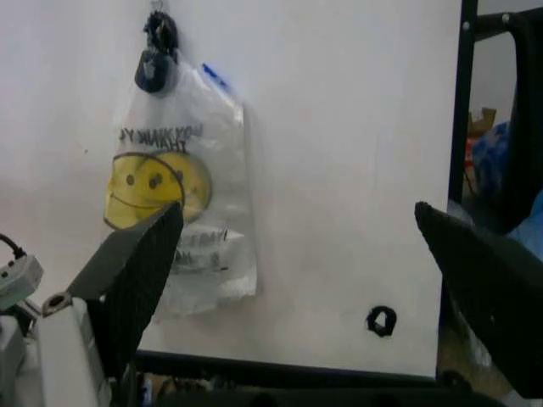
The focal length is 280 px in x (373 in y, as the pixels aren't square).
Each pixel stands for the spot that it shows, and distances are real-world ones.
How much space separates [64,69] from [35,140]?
16.2cm

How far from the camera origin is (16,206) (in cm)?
69.5

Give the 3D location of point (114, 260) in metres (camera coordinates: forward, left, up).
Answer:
(0.081, 0.046, -0.013)

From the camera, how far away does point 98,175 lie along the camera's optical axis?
623mm

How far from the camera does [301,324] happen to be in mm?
594

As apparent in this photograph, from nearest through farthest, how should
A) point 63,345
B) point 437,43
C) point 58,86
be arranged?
point 63,345 → point 437,43 → point 58,86

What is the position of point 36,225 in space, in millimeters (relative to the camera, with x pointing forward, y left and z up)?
(696, 594, -42)

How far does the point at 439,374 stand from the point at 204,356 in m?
0.534

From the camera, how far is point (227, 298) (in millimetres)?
563

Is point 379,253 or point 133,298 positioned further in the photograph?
point 379,253

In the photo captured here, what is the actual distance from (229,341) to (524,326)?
2.077 feet

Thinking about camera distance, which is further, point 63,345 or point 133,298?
point 133,298

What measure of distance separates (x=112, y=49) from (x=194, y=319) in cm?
47.3

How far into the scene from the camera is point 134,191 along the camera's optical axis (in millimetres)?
499

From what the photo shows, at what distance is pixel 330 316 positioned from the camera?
576 millimetres

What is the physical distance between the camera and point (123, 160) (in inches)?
19.31

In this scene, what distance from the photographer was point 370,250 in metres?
0.529

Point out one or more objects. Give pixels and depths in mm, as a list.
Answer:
- wall (305, 279): 570 mm
